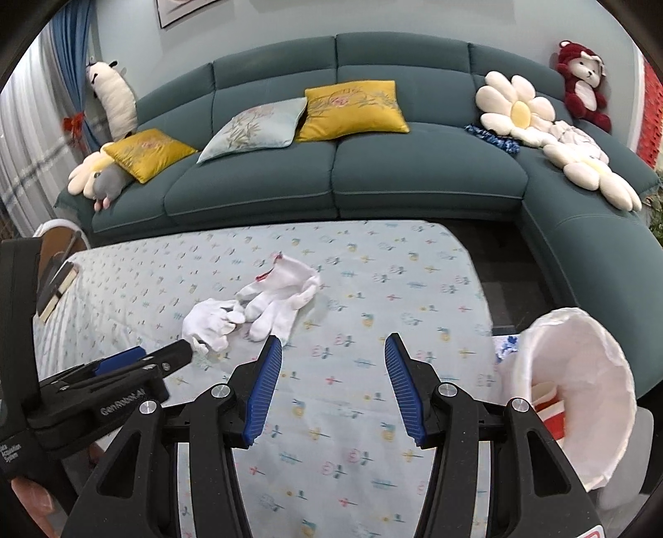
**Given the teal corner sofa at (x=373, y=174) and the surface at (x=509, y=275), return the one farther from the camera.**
The surface at (x=509, y=275)

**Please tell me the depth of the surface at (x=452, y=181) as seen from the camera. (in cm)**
70.5 cm

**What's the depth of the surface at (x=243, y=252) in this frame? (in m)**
0.428 m

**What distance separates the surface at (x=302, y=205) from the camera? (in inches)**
32.3 in

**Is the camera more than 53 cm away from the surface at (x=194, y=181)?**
Yes

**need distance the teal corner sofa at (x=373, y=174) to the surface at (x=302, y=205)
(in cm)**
25.1 cm

